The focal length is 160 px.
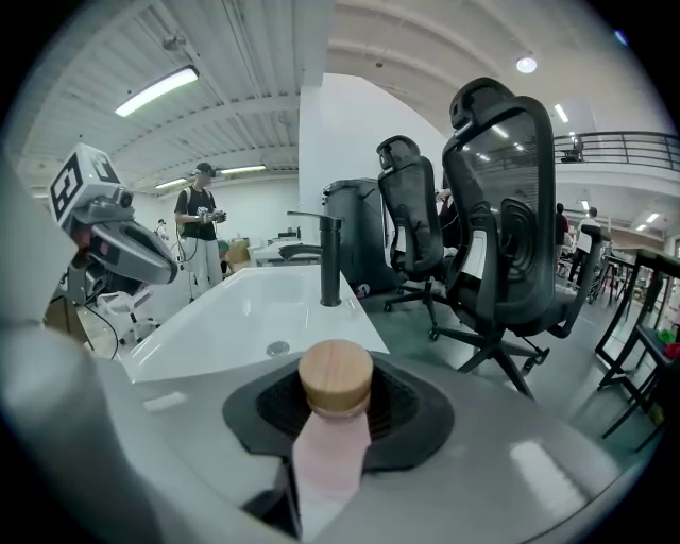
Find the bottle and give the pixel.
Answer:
(332, 425)

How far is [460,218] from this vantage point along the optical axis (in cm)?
57.7

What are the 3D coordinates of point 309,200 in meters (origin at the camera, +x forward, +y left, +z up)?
(1.653, 0.324, 0.785)

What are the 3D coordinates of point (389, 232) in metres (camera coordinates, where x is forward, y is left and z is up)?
(1.363, -0.445, 0.353)

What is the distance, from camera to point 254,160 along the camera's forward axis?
3112 mm

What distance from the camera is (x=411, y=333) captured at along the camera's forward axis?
93.3 cm

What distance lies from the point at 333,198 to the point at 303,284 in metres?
1.114

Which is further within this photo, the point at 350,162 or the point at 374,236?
the point at 350,162

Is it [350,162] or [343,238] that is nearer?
[343,238]

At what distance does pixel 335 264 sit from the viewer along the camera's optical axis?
30.9 centimetres

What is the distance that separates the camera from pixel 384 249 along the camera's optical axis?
4.569 ft

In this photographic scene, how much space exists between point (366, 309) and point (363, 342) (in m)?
1.048

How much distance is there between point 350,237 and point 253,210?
13.891ft

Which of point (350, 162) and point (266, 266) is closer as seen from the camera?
point (266, 266)

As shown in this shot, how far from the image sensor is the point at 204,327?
25.6 cm

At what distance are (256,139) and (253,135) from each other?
0.176 metres

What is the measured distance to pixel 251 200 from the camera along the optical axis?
4.149 metres

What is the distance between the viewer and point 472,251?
0.460 metres
